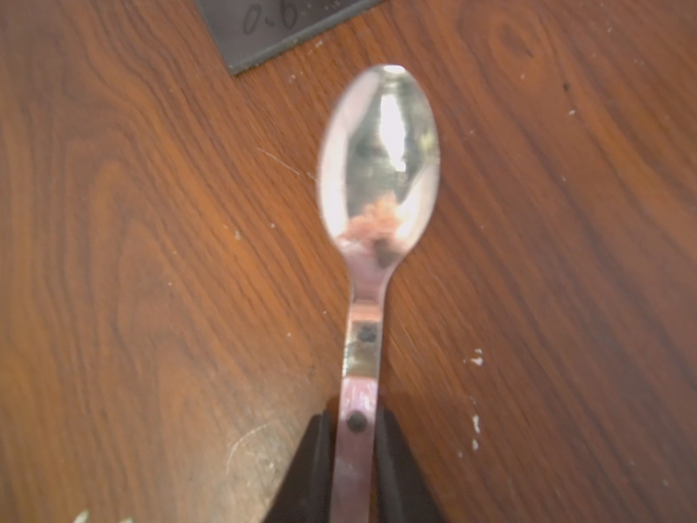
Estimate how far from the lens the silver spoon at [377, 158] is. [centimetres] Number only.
9.1
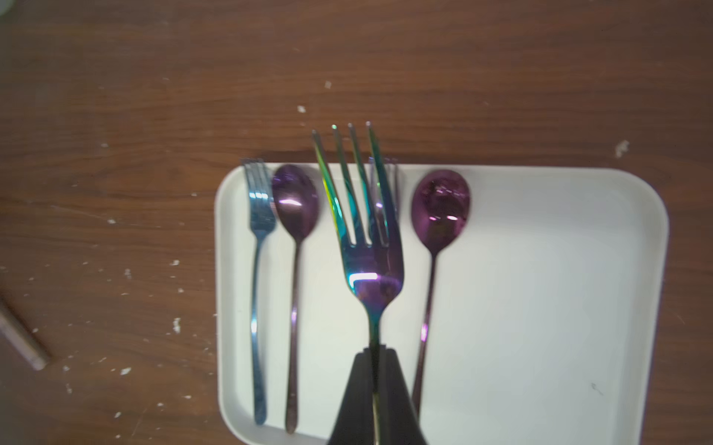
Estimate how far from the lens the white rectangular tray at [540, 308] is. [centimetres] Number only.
17.4
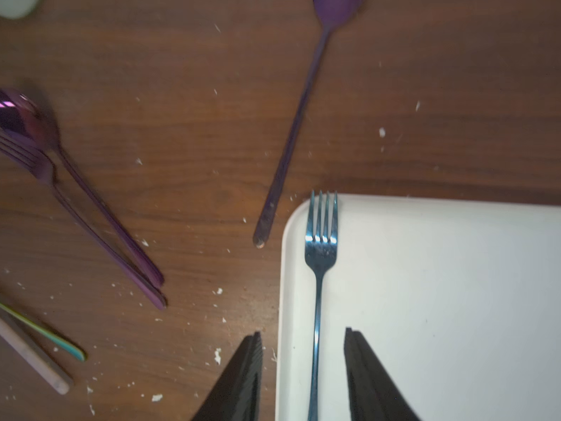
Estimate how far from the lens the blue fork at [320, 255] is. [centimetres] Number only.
17.1
